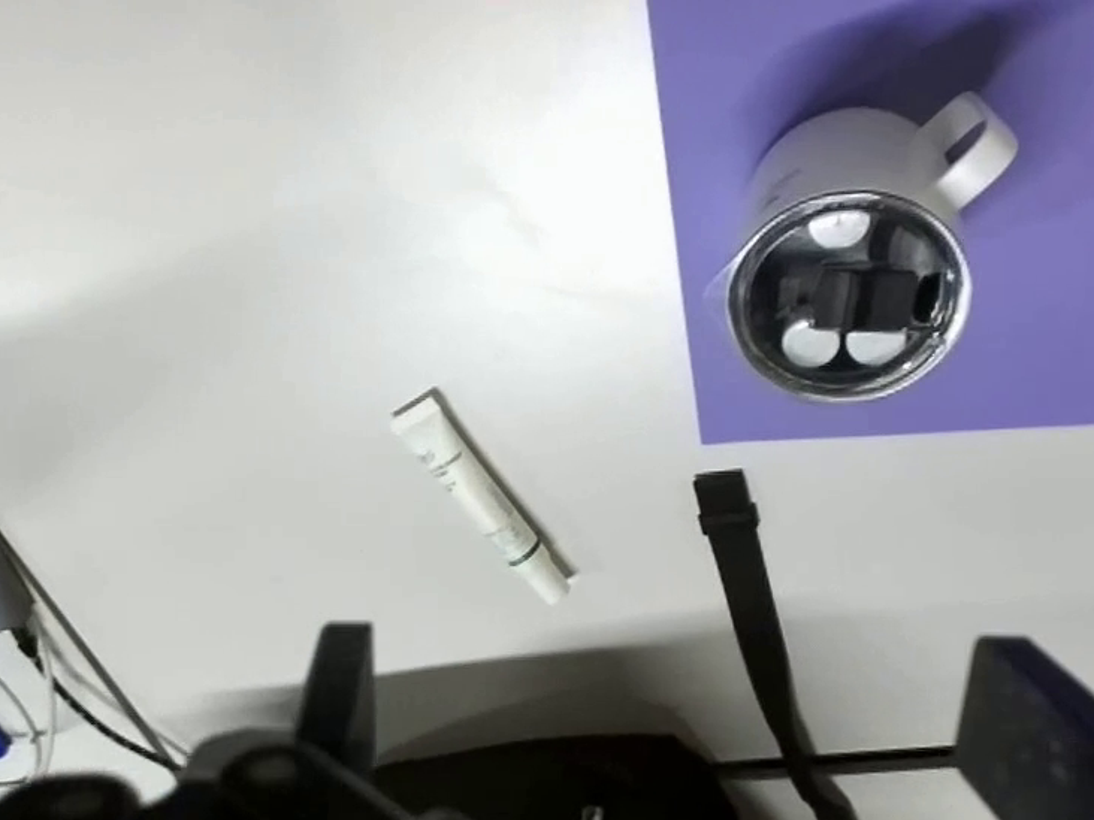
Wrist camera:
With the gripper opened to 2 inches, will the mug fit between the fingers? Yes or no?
no
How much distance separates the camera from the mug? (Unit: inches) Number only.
15.8
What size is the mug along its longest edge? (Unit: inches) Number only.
4.5
